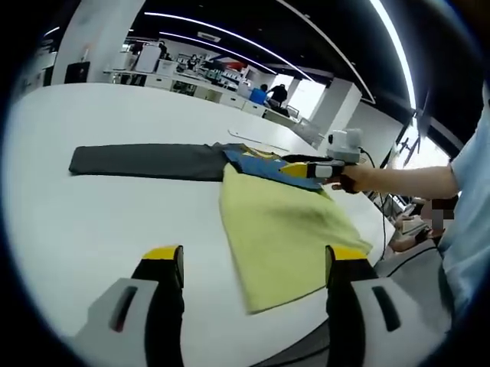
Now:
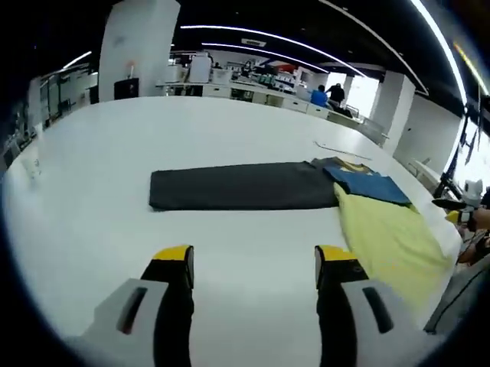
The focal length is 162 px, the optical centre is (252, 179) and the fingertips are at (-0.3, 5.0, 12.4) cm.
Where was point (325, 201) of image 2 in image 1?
[211, 176]
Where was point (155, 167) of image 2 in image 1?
[82, 143]
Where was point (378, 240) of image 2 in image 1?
[264, 215]
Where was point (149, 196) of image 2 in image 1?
[70, 163]
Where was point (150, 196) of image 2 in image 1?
[71, 164]
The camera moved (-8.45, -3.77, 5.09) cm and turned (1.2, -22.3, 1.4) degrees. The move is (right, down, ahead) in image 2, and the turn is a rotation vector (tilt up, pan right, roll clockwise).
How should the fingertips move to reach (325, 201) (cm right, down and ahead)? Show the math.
Same point in image 1: (211, 176)
Lens distortion: too large to triangulate
Depth by eye ≈ 26.0 cm
Right of the camera ≈ 12.6 cm
Down from the camera ≈ 3.7 cm
Offset = (right, down, depth) - fingertips = (12.6, 3.7, 26.0) - (-0.3, 5.0, 12.4) = (12.9, -1.3, 13.6) cm
Between the fingers? no
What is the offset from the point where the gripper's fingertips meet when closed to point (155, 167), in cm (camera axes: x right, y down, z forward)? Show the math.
Same point in image 1: (82, 143)
Lens distortion: too large to triangulate
Depth by eye ≈ 25.7 cm
Right of the camera ≈ -17.7 cm
Down from the camera ≈ -2.4 cm
Offset = (right, down, depth) - fingertips = (-17.7, -2.4, 25.7) - (-0.3, 5.0, 12.4) = (-17.4, -7.4, 13.3) cm
Between the fingers? no
